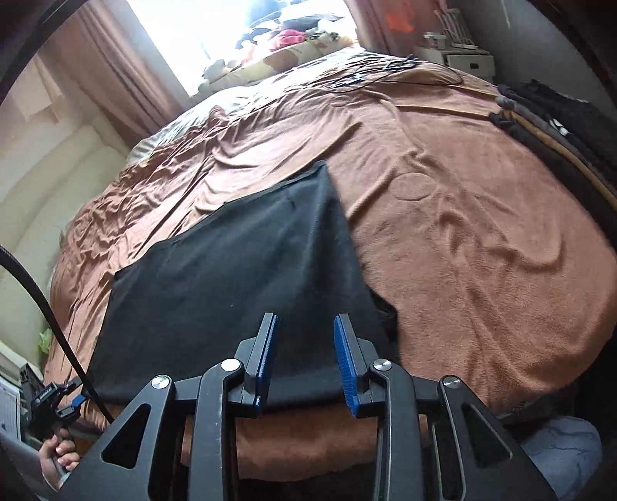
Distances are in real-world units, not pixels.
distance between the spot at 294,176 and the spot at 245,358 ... 13.4 inches
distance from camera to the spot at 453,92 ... 13.8 inches
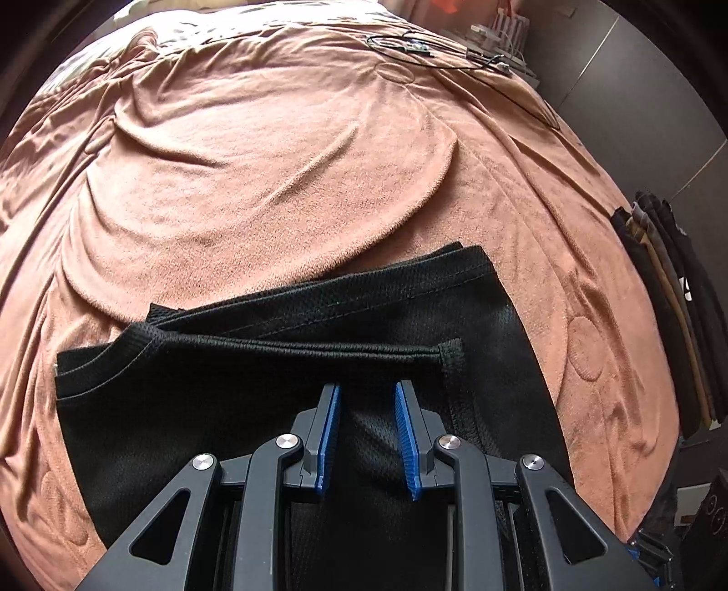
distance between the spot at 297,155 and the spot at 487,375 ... 7.8 inches
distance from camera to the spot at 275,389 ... 4.4 inches
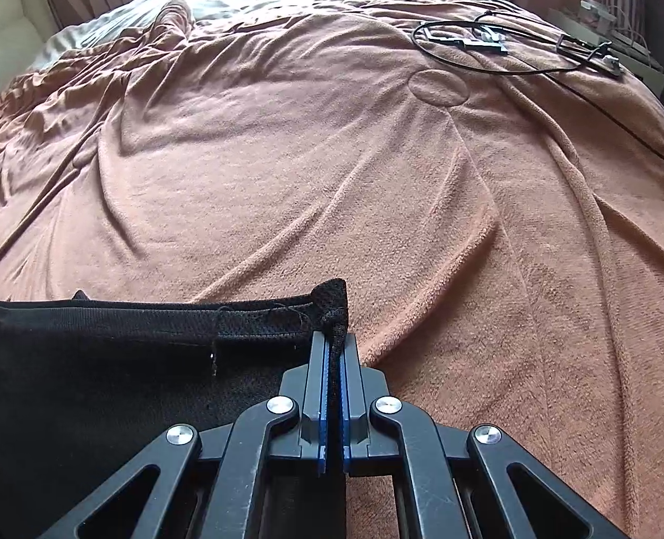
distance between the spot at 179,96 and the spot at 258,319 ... 11.7 inches
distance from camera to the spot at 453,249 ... 6.6 inches
